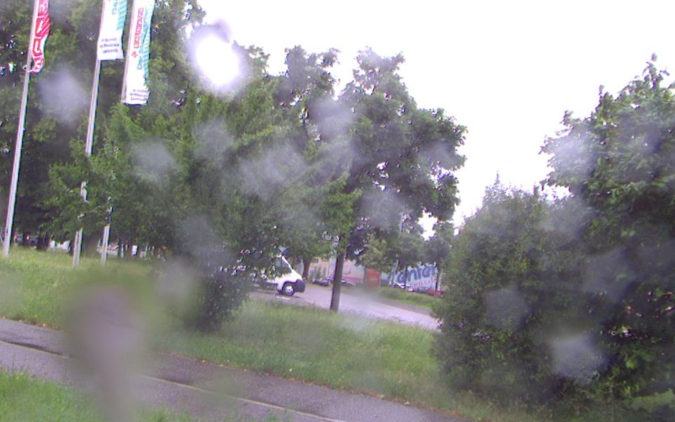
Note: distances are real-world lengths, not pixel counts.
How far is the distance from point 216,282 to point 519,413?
6151 mm

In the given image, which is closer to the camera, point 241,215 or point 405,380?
point 405,380

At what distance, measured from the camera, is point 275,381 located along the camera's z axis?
9.97m

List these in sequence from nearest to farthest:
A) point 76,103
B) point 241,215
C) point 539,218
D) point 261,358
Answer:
point 539,218 → point 261,358 → point 241,215 → point 76,103

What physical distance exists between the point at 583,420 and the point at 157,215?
683 centimetres

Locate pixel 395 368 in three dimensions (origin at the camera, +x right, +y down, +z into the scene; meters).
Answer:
(0.92, 2.46, 12.06)

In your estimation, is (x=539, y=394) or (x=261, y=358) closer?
(x=539, y=394)

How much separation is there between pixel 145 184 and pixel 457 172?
35.1 ft

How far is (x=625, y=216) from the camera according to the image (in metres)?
8.99

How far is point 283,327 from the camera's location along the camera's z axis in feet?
50.4

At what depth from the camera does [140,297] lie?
1756 cm

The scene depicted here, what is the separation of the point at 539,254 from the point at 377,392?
2654mm

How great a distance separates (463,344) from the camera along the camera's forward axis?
33.8 ft

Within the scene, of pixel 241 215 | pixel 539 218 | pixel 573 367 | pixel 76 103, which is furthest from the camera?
pixel 76 103

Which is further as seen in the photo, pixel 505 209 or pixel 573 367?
pixel 505 209

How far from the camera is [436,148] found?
19.8 metres

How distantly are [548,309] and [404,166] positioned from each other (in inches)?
386

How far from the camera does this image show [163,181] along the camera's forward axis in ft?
41.9

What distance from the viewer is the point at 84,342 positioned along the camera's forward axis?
11.1 meters

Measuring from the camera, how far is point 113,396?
24.4 feet

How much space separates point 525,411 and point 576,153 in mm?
3397

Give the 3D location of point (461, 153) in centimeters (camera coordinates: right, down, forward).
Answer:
(346, -152, 2207)

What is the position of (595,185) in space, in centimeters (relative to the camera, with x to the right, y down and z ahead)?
(296, -26, 909)
